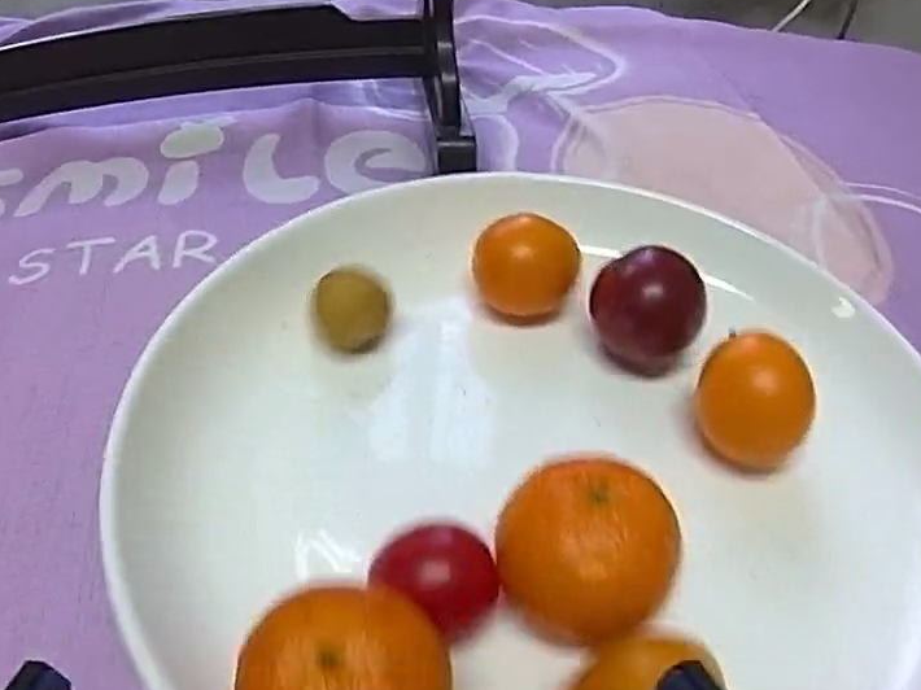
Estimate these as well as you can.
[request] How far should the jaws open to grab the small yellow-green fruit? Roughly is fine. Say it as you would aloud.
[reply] one inch
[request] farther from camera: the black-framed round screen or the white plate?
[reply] the black-framed round screen
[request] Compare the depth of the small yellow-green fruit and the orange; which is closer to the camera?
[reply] the orange
